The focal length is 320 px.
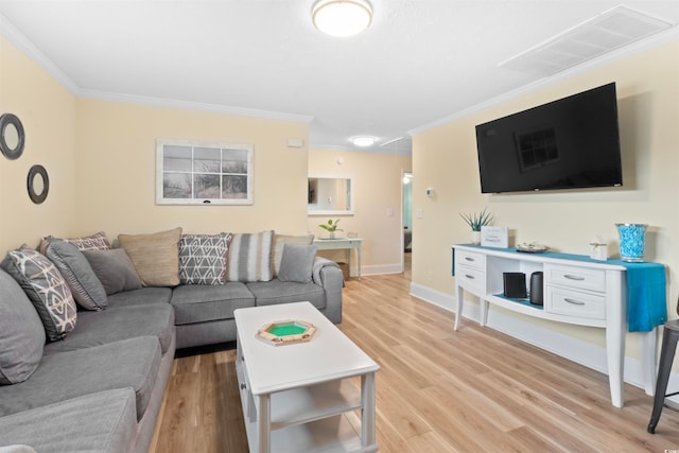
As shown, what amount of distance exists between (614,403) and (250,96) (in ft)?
12.1

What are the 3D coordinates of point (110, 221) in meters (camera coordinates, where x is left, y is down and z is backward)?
(2.32, -0.05, -3.27)

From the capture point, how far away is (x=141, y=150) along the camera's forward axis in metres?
3.36

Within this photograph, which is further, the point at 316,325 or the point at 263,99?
the point at 263,99

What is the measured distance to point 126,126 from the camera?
330cm

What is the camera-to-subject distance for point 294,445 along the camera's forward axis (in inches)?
55.4

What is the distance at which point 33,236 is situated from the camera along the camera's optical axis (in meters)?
2.44

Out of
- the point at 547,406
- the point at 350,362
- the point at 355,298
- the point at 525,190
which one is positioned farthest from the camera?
the point at 355,298

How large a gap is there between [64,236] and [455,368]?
3572 millimetres

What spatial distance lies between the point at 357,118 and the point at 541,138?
2.04 metres

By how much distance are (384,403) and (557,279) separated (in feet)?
4.82

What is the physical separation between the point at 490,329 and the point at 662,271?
1.54 m

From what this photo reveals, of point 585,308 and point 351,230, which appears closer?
point 585,308

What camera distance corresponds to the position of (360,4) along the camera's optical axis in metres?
1.73

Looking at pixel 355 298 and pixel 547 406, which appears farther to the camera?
pixel 355 298

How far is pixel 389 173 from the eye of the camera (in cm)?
608

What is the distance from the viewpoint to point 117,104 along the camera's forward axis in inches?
128

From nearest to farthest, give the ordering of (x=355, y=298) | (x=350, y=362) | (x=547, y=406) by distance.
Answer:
1. (x=350, y=362)
2. (x=547, y=406)
3. (x=355, y=298)

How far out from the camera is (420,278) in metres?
4.44

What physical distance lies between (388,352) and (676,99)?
103 inches

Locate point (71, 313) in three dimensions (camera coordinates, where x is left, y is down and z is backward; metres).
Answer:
(1.50, 0.49, -1.81)

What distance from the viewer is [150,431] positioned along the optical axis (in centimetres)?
150

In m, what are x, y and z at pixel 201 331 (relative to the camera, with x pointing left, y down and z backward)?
(1.11, 0.84, -2.60)
